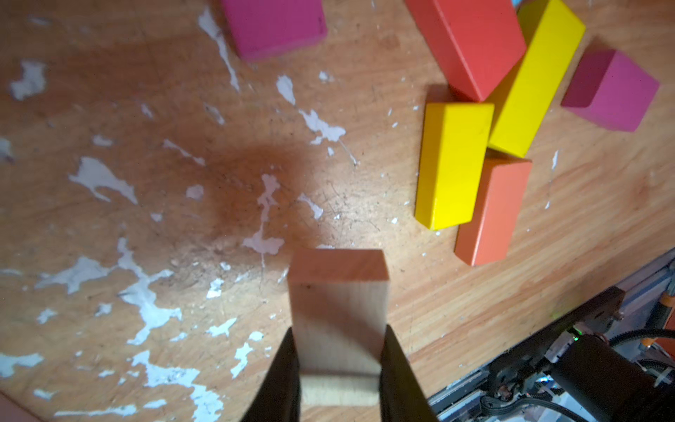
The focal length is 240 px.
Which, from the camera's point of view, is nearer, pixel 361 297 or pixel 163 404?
pixel 361 297

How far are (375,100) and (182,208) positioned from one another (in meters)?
0.088

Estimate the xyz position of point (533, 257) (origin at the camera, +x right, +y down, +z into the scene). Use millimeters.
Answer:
(158, 41, 193)

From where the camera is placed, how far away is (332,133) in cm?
10.0

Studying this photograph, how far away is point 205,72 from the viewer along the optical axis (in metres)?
0.079

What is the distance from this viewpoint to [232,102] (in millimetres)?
84

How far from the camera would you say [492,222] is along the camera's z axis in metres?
0.136

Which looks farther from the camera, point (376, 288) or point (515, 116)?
point (515, 116)

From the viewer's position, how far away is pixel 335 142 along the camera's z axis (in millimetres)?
102

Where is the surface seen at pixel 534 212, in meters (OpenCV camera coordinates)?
(0.141, 0.006, 0.172)

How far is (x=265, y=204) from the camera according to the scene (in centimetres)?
10.1

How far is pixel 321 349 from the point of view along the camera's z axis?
7.7cm

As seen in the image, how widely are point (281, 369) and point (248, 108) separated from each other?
83mm

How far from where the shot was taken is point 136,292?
0.096m

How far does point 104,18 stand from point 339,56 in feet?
0.233

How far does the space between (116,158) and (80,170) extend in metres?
0.011

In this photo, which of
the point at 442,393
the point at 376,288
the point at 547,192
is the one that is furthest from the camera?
the point at 442,393

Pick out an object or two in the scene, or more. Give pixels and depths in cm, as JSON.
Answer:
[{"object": "plain wood block", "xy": [339, 314], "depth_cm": 7.1}]
